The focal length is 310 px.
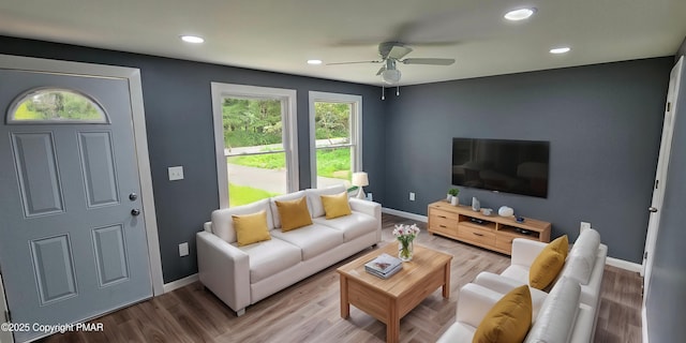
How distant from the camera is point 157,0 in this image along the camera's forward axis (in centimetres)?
159

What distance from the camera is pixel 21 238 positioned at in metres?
2.39

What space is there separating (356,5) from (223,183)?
8.42 ft

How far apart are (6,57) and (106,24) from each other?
36.6 inches

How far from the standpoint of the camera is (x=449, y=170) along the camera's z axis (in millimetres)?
4840

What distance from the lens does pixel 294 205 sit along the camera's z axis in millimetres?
3715

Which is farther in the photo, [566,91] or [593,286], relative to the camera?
[566,91]

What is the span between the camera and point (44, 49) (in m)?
2.39

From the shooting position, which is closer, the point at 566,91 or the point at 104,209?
the point at 104,209

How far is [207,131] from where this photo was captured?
3377mm

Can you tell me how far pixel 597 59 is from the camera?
3195 millimetres

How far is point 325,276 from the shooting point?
11.4 feet

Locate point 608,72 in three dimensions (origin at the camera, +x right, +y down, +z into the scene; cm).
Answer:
(286, -107, 338)

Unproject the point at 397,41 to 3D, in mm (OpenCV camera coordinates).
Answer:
(418, -1005, 2414)

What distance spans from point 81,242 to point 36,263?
0.97 feet

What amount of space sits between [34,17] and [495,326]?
10.00 feet

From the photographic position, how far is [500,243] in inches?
155

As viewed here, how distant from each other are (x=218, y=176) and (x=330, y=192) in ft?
4.87

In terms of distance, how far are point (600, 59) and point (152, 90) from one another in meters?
4.45

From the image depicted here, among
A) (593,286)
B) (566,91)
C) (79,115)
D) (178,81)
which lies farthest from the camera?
(566,91)

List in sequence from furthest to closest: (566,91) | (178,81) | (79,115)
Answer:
(566,91) → (178,81) → (79,115)

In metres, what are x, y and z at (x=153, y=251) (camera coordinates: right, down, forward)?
(-1.85, 0.78, 3.05)
